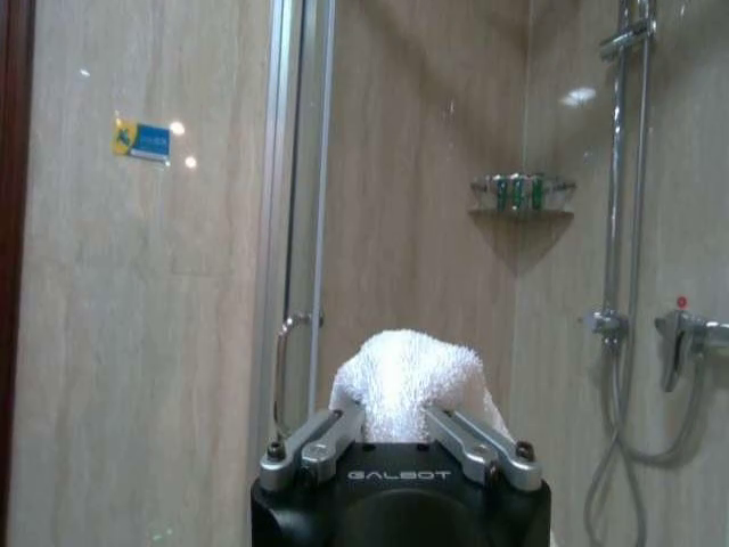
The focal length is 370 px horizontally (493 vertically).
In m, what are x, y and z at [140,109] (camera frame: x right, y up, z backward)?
(-0.557, 0.311, -0.896)

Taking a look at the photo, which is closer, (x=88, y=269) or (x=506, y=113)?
(x=88, y=269)

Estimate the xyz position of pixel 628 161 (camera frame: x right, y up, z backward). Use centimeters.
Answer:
(66.8, 23.0, -94.8)

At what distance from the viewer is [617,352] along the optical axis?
89.6cm

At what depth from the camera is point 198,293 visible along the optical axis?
94.0 cm

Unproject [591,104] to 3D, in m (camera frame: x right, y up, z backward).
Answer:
(0.637, 0.377, -1.052)

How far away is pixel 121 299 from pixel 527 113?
4.211 feet

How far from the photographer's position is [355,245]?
1.071 metres

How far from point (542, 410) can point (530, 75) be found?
834mm

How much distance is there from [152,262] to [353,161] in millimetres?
562

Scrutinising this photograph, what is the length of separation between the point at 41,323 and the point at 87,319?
0.087 metres

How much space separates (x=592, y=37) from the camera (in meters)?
1.059

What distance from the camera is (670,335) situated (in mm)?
776

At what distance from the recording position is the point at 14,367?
0.811 m

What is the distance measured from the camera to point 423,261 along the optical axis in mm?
1141

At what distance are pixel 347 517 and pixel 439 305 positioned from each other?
1071mm

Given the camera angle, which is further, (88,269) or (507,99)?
(507,99)

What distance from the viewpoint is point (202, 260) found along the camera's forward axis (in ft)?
3.095

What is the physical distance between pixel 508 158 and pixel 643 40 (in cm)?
41.4

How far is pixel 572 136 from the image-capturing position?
43.49 inches

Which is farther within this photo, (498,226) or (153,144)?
(498,226)
